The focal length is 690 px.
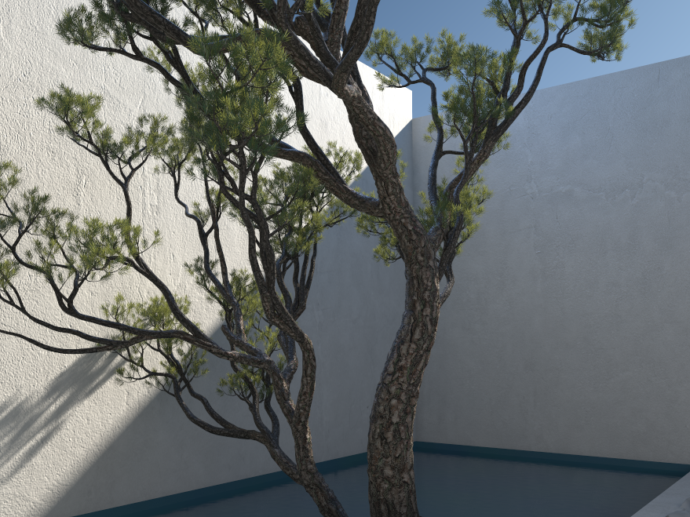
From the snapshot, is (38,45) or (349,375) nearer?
(38,45)

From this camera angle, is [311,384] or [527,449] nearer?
[311,384]

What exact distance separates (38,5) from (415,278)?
225 cm

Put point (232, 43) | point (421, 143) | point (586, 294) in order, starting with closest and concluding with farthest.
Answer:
point (232, 43) → point (586, 294) → point (421, 143)

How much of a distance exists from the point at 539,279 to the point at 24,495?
374 cm

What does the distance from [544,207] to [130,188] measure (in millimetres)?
3086

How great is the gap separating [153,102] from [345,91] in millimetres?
2033

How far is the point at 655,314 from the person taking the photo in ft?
15.5

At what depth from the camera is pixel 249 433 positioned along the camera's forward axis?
122 inches

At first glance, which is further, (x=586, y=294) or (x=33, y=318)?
(x=586, y=294)

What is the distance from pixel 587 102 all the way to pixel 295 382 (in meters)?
2.95

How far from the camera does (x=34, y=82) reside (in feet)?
10.8

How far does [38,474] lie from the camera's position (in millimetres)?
3102

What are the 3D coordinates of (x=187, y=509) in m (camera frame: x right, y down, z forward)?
(-0.82, 1.30, 3.54)

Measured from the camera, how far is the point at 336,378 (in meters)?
4.92

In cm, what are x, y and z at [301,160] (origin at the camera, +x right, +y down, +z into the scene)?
(-17, -38, 269)

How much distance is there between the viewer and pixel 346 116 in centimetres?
528

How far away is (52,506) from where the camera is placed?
314cm

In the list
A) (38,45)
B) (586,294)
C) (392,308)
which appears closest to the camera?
(38,45)

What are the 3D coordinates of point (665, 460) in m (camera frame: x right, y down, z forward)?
(2.15, 1.36, 4.57)

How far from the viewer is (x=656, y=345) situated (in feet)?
15.4

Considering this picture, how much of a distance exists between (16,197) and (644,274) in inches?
155

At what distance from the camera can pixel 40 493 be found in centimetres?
310
